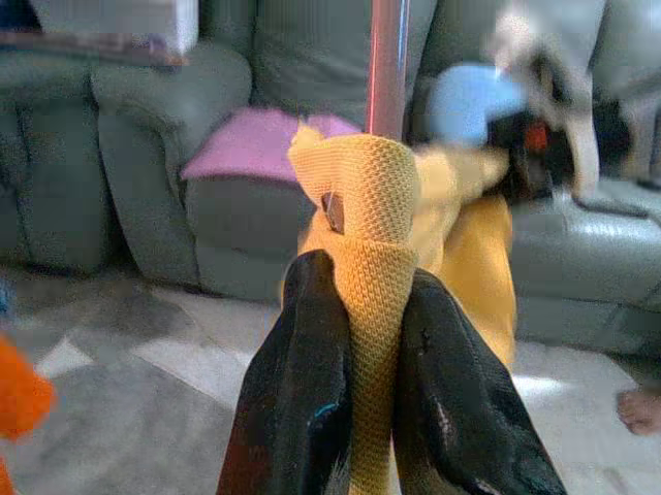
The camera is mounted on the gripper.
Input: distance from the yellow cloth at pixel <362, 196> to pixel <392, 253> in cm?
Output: About 1.2 centimeters
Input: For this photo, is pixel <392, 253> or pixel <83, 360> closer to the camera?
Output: Pixel <392, 253>
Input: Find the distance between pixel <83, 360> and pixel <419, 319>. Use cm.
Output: About 104.0 centimeters
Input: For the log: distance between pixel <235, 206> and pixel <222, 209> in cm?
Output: About 3.1 centimeters
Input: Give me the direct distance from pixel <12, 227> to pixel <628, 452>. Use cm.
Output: About 153.2 centimeters
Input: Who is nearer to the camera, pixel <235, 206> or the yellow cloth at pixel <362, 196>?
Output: The yellow cloth at pixel <362, 196>
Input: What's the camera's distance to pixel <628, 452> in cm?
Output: About 95.9 centimeters
